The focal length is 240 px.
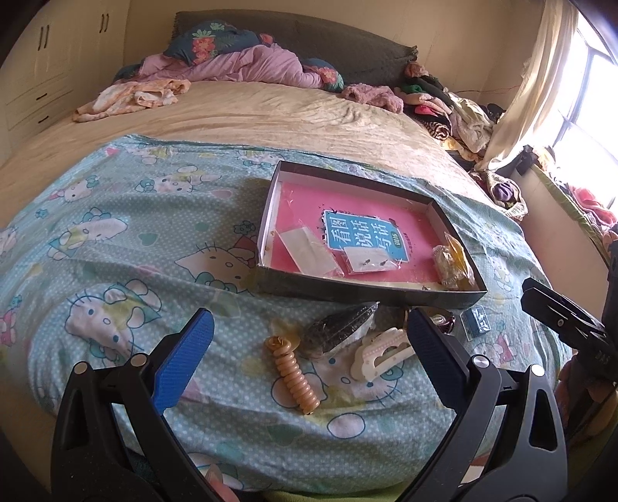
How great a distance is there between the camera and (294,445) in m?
0.14

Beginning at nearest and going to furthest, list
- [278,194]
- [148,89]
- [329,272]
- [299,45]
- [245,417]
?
1. [245,417]
2. [329,272]
3. [278,194]
4. [148,89]
5. [299,45]

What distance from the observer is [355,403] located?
0.581 feet

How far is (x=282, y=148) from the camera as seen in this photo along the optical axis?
0.49m

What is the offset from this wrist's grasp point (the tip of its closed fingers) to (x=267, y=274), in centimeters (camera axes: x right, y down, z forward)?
(-3.6, -1.0, 7.9)

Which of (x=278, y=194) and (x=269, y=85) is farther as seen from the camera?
(x=269, y=85)

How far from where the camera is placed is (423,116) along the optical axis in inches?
54.75

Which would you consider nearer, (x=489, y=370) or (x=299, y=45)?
(x=489, y=370)

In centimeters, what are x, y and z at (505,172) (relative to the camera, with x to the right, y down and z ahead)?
(158.9, -59.3, 135.9)

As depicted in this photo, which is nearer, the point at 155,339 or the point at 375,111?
the point at 155,339

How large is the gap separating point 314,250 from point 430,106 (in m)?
1.70

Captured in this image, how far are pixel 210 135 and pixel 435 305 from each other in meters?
0.54

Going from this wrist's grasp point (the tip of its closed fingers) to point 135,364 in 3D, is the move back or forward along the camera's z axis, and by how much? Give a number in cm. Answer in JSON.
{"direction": "back", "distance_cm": 7.3}

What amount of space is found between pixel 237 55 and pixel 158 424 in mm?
1549

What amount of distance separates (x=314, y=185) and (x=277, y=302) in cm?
22.8

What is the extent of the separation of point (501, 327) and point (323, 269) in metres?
0.30

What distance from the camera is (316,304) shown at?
0.24 m

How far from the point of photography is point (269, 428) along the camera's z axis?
0.15m

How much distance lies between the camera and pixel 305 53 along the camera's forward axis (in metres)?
1.44

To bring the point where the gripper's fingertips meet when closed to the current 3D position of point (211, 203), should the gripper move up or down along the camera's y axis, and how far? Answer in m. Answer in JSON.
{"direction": "up", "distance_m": 0.091}

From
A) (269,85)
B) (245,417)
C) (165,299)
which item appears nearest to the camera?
(245,417)

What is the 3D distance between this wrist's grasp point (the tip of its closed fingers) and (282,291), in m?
0.10

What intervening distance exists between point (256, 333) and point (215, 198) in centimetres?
18.5

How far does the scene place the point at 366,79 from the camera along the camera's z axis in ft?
5.21

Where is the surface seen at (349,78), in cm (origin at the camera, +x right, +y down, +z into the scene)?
(33.4, -137.7, 158.2)

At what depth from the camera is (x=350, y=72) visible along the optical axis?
1552 millimetres

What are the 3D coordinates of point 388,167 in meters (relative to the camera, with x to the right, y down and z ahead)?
(0.201, -0.199, 0.555)
